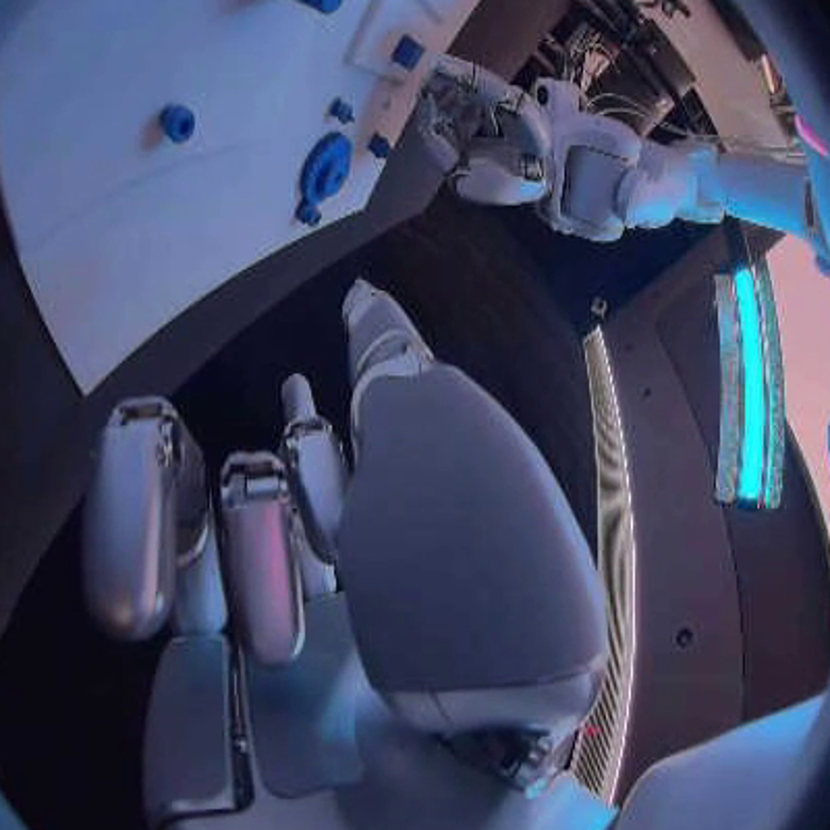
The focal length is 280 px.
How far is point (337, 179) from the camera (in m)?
0.23
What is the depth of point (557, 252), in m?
1.99
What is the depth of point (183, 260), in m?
0.15
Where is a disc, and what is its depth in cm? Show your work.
Pixel: (326, 164)
Opposite edges: (307, 198), (344, 137)
Apparent size = √((344 − 307)² + (198 − 137)²) = 71 px
True size ≈ 5.6 cm
Distance = focal length × true size ÷ apparent size = 280 × 5.6 ÷ 71 = 22.1 cm
